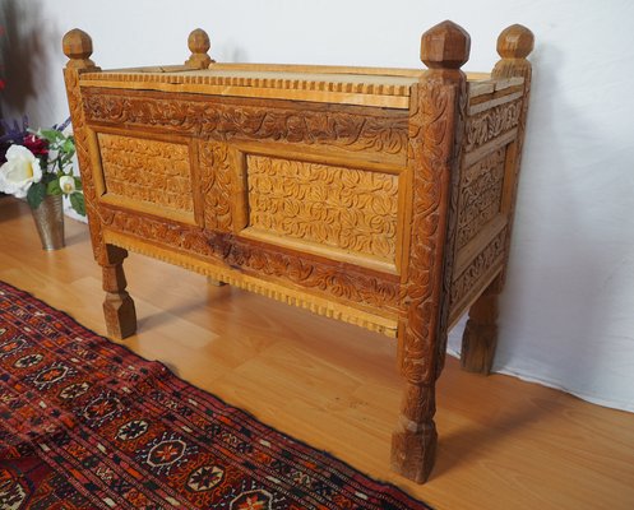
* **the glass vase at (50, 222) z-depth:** 2.1 meters.
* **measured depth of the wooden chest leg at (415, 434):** 1.2 meters.
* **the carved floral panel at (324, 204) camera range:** 1.2 meters.
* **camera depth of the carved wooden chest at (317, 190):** 1.2 meters.
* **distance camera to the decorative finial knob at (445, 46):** 1.0 meters.
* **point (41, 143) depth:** 2.1 meters.
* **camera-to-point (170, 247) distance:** 1.5 meters.
